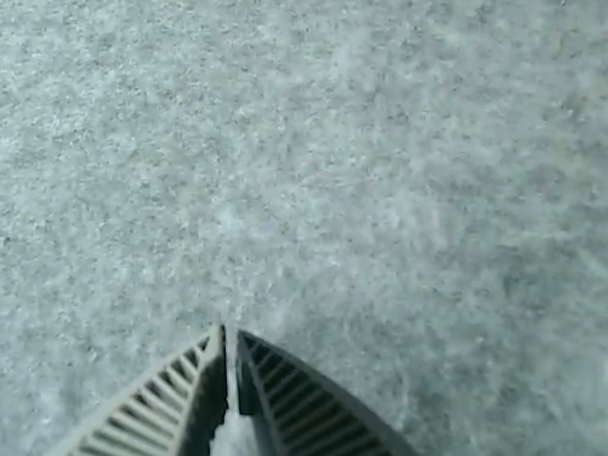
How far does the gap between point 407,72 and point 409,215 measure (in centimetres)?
5.3

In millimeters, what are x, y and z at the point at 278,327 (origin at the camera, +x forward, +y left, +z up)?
(165, 8, -31)

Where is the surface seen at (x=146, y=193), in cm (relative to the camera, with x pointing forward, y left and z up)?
(18.5, 5.4, 1.2)

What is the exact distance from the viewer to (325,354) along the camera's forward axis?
0.16 meters

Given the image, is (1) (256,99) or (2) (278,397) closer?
(2) (278,397)

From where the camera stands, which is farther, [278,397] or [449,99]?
[449,99]

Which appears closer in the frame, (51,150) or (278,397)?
(278,397)

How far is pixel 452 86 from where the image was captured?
189 mm

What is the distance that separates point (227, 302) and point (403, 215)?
0.06 meters

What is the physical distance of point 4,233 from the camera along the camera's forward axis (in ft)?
0.61

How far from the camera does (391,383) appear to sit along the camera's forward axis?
0.512 feet

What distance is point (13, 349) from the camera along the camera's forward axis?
0.17m

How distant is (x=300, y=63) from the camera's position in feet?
0.65

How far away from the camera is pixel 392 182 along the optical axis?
0.585ft

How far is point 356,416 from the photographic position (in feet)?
0.31

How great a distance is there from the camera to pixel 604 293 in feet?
0.53

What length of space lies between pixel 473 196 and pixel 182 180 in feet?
0.31

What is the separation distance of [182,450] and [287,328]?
3.04 inches

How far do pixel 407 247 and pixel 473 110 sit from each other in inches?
2.09

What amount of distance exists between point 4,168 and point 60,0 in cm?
7.4

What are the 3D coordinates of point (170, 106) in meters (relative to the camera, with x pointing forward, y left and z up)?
(0.197, 0.048, 0.044)
